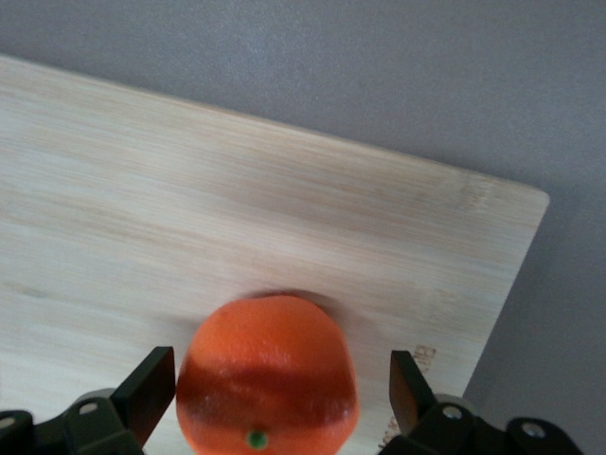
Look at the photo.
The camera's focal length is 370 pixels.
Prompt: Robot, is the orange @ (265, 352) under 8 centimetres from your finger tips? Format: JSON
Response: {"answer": true}

